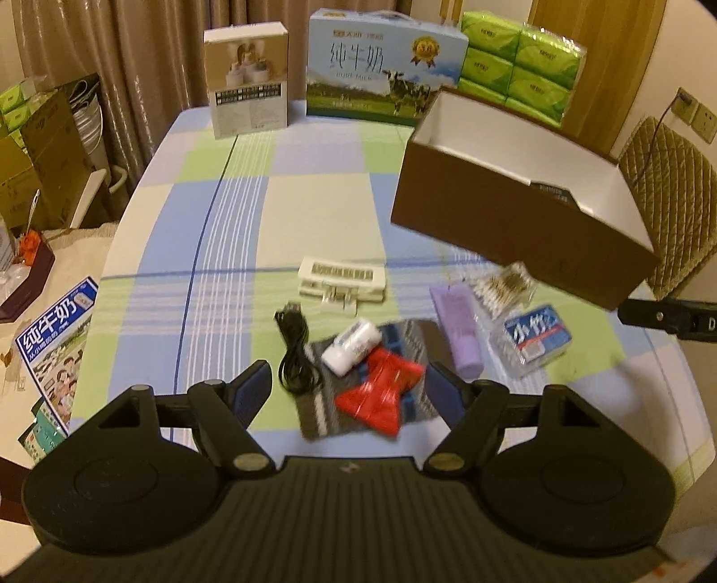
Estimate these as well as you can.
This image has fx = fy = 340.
Q: With image rows numbered from the top starting at zero, is the row number of the cream plug strip smaller than that of the red wrapper?
A: Yes.
Q: To wedge a folded napkin into the gap between the purple tube and the cream plug strip, which side of the cream plug strip should it go against, from the camera's view: right or left?
A: Right.
Q: Seen from the camera, in which direction would pushing the purple tube sideways never bring it nearer to the cream plug strip: left or right?
A: Right.
